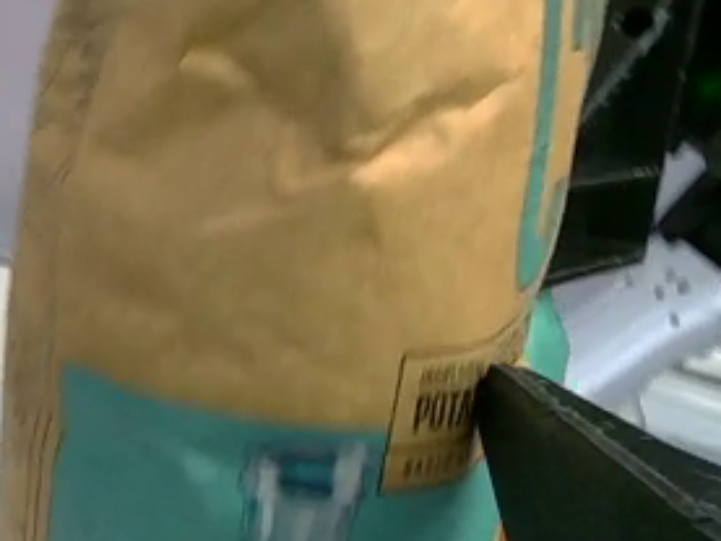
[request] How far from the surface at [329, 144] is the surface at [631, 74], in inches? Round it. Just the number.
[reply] 6
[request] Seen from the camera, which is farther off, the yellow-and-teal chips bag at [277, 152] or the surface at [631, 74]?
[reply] surface at [631, 74]
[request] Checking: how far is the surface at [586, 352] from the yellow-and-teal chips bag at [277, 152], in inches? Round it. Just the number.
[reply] 19
